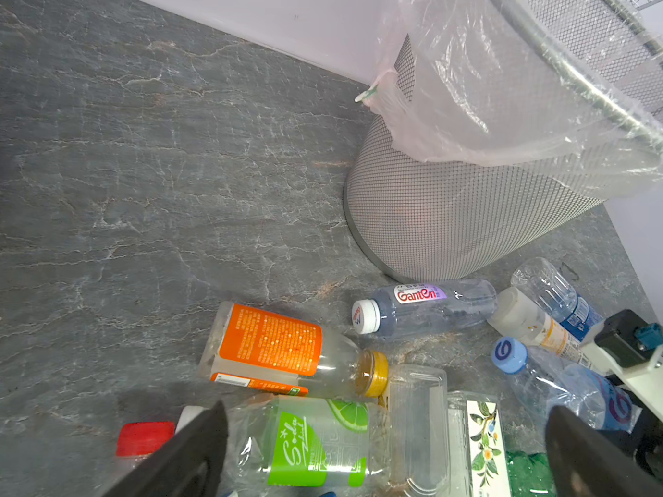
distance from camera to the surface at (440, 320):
34.5 centimeters
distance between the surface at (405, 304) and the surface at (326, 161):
22.3 centimeters
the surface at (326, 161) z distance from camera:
45.2 centimeters
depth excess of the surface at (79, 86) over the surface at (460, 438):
10.2 centimeters
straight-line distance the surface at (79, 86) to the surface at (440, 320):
45.3 centimeters
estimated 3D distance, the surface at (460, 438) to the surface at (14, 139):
48.1 centimeters
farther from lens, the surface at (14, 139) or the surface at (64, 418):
the surface at (14, 139)
